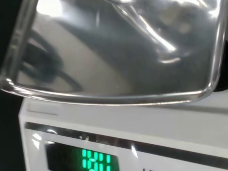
**Question:** Which is the more faraway one, the pan at <84, 60> or the spot at <194, 56>?
**Answer:** Comparing how far the pan at <84, 60> and the spot at <194, 56> are from the camera, the farther is the pan at <84, 60>.

**Question:** For the log: distance between the spot at <140, 98> and the spot at <194, 56>?
**Answer:** A straight line from the spot at <140, 98> to the spot at <194, 56> would be 3.8 cm long.

**Question:** What's the range from the camera to the spot at <130, 67>?
**Answer:** The spot at <130, 67> appears at a camera distance of 18.6 cm.

**Question:** Looking at this photo, is the spot at <91, 22> or the spot at <125, 92> farther from where the picture was taken?
**Answer:** Between the spot at <91, 22> and the spot at <125, 92>, the object deeper in the scene is the spot at <91, 22>.

**Question:** distance from camera to the spot at <158, 108>?
**Answer:** The camera is separated from the spot at <158, 108> by 17.9 cm.

**Question:** For the log: distance between the pan at <84, 60> and the spot at <91, 22>?
**Answer:** The spot at <91, 22> lies at a distance from the pan at <84, 60> of about 2.9 cm.

